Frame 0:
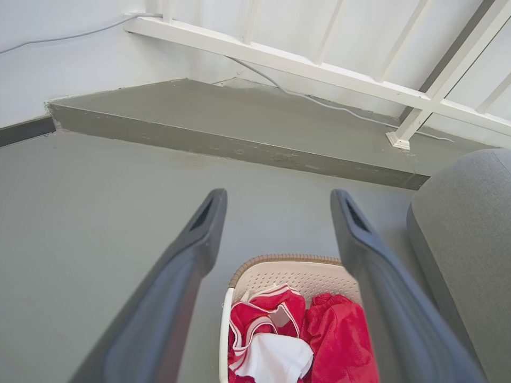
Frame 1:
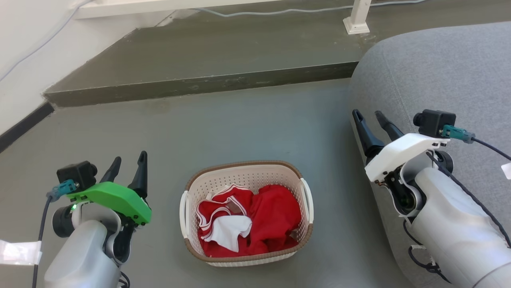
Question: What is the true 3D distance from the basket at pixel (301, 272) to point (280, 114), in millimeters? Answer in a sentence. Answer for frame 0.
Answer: The distance of the basket at pixel (301, 272) from point (280, 114) is about 519 millimeters.

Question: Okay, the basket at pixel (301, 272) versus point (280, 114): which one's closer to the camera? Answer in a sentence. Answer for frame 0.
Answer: Comparing how far the basket at pixel (301, 272) and point (280, 114) are from the camera, the nearer is the basket at pixel (301, 272).

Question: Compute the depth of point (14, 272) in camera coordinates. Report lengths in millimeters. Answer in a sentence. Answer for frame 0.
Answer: In camera coordinates, point (14, 272) has a depth of 438 millimeters.

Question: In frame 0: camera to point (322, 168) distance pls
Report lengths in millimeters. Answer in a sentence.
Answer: The z-distance from the camera to point (322, 168) is 759 millimeters.

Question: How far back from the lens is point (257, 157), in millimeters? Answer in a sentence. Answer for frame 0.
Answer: The estimated depth of point (257, 157) from the camera is 721 millimeters.

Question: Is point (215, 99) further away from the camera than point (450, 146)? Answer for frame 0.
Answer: No

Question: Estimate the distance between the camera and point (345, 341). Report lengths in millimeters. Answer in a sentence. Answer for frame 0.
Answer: The scene depth at point (345, 341) is 399 millimeters.

